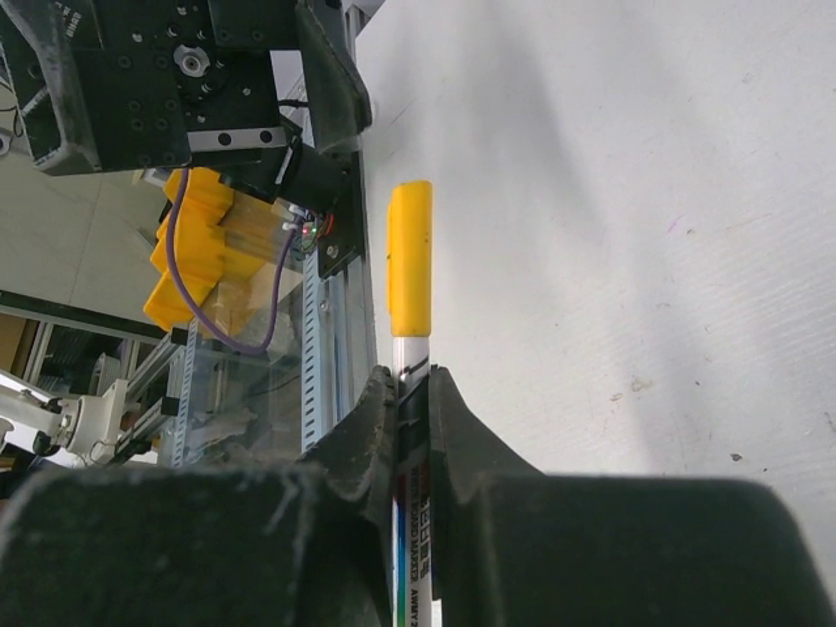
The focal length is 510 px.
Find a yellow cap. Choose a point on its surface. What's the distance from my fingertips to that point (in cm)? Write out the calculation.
Where the fingertips would meet: pixel (415, 377), depth ≈ 14.9 cm
Yellow cap: pixel (410, 208), depth ≈ 13.7 cm
Forward = object depth - fingertip depth = 13.7 - 14.9 = -1.2 cm
Right of the fingertips ≈ -0.1 cm
Down from the fingertips ≈ -4.7 cm
Total distance = √(forward² + right² + down²) = √((-1.2)² + (-0.1)² + (-4.7)²) = 4.9 cm
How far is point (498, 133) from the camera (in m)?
0.386
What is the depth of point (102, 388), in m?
2.467
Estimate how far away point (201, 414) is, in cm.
72.9
